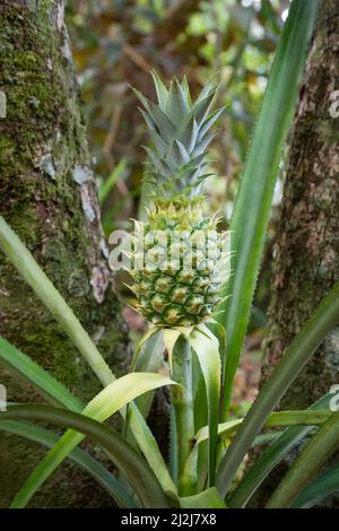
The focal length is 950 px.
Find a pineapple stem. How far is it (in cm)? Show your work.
Pixel: (183, 411)
Opposite edges: (182, 337), (184, 495)
Size in pixels = √((184 − 182)² + (495 − 337)²) = 158 px
True size ≈ 16.2 cm
Depth = focal length × true size ÷ size in pixels = 950 × 16.2 ÷ 158 = 97.4 cm
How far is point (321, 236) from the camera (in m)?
1.105
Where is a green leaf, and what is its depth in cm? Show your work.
Pixel: (211, 386)
Opposite edges: (203, 324), (213, 485)
Size in pixels = √((213 − 203)² + (485 − 324)²) = 161 px
True size ≈ 15.2 cm
Depth = focal length × true size ÷ size in pixels = 950 × 15.2 ÷ 161 = 89.7 cm
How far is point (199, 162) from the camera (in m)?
0.940
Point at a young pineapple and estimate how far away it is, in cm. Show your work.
Pixel: (176, 211)
Opposite edges: (176, 324), (179, 83)
Size in pixels = √((179 − 176)² + (324 − 83)²) = 241 px
True size ≈ 23.8 cm
Depth = focal length × true size ÷ size in pixels = 950 × 23.8 ÷ 241 = 93.8 cm
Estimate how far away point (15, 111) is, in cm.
105.2
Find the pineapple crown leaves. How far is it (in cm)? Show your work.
Pixel: (179, 137)
Opposite edges: (174, 196), (183, 78)
Size in pixels = √((183 − 174)² + (196 − 78)²) = 118 px
True size ≈ 11.7 cm
Depth = focal length × true size ÷ size in pixels = 950 × 11.7 ÷ 118 = 94.2 cm
